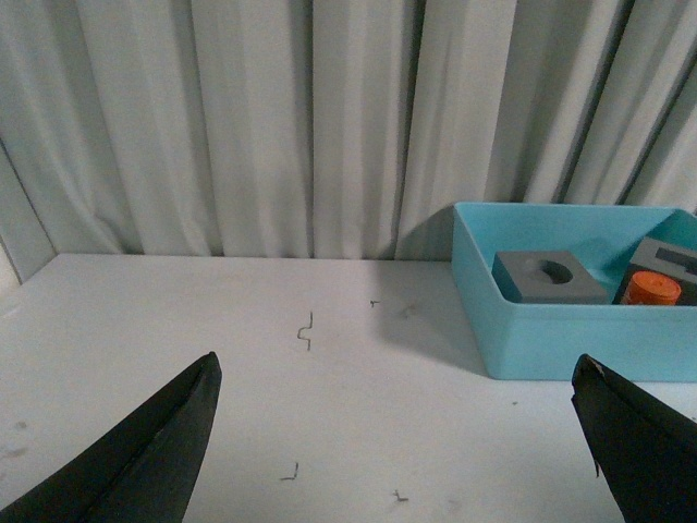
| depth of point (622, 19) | 48 cm |
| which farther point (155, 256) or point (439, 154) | point (155, 256) |
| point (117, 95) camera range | 51 cm |
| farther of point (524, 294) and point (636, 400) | point (524, 294) |
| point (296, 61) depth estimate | 49 cm |
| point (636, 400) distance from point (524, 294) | 37 cm |
